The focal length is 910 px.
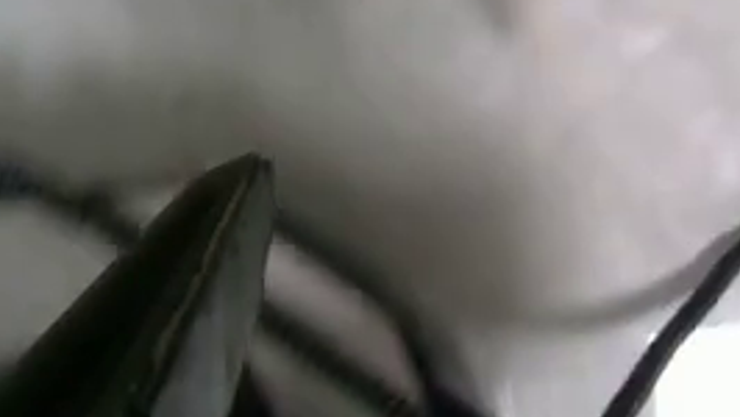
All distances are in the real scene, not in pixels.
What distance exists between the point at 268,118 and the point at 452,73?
0.520ft

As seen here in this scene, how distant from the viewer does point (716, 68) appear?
28.15 inches

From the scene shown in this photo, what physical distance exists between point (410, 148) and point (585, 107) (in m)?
0.151

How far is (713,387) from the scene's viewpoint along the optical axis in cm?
73.1

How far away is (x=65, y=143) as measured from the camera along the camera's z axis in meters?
0.830

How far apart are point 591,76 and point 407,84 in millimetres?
153

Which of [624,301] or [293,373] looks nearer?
[293,373]

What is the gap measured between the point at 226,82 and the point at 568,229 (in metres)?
0.311

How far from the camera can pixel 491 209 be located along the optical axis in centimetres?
76.3

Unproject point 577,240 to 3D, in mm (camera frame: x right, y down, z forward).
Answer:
(174, 27, 749)

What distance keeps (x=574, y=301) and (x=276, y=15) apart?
345 millimetres

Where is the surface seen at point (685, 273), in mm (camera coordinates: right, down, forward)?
(264, 55, 731)

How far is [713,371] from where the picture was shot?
0.730 meters

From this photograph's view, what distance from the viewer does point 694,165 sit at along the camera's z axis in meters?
0.724

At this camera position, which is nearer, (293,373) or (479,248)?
(293,373)

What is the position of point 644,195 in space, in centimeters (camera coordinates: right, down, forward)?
(22.9, -1.1, 73.5)

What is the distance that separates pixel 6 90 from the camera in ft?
2.745

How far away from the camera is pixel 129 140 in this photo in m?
0.819

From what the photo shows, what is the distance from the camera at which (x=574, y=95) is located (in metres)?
0.742

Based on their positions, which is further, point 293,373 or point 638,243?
point 638,243

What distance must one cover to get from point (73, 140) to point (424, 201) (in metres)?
0.299
